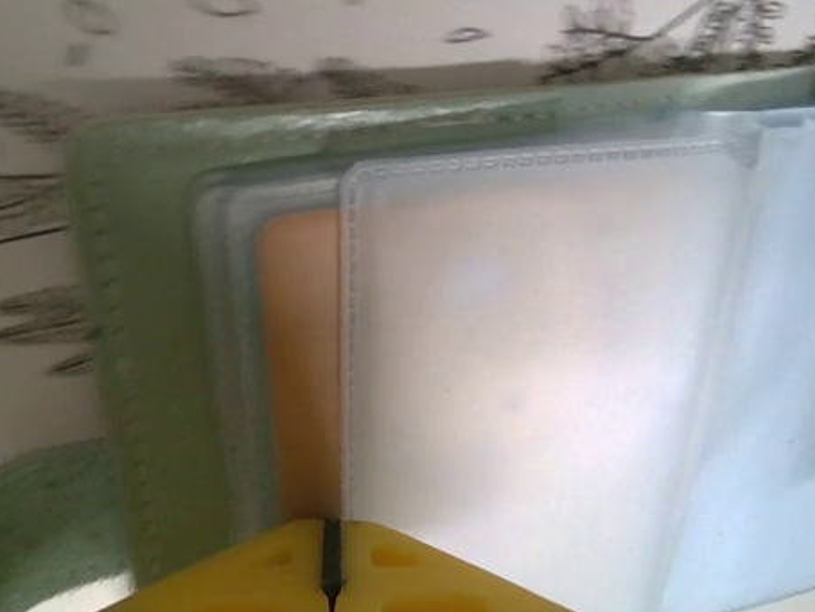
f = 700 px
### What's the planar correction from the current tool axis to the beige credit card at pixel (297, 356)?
4 mm left / 28 mm up

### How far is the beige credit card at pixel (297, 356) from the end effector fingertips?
29 mm

